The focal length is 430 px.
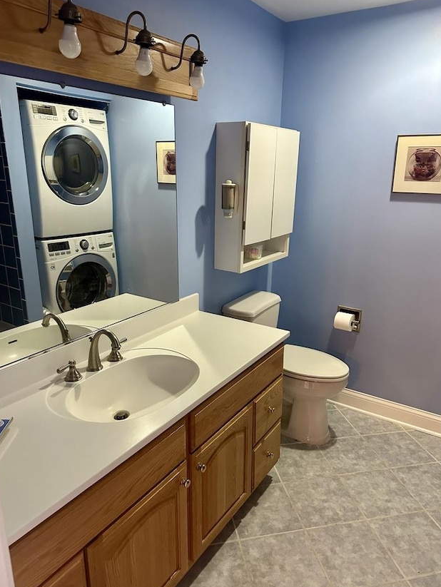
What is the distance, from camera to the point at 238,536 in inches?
73.6

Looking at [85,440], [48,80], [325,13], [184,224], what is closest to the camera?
[85,440]

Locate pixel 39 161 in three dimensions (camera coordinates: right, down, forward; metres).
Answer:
(-0.59, -0.43, 1.39)

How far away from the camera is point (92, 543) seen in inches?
42.5

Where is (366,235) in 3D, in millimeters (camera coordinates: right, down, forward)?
(898, -360, 2629)

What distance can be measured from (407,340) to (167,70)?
2017 mm

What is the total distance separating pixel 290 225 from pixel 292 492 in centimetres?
152

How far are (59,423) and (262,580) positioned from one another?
3.54ft

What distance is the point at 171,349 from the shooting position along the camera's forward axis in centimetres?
177

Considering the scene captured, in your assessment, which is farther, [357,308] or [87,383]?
[357,308]

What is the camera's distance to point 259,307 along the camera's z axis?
2.51 meters

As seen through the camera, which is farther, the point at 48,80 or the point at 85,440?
the point at 48,80

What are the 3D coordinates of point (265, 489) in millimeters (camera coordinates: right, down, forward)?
(229, 990, 2147)

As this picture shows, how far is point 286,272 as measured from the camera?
2979 mm

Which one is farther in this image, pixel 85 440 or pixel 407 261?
pixel 407 261

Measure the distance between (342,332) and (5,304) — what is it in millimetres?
2111

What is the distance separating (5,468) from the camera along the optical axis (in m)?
1.05

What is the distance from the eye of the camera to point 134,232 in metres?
1.83

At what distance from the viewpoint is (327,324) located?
2.89m

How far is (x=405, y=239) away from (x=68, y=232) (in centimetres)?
189

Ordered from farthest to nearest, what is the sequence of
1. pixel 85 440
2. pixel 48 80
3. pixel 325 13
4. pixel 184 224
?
pixel 325 13, pixel 184 224, pixel 48 80, pixel 85 440

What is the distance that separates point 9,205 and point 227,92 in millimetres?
1349

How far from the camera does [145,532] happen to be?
1.27 metres
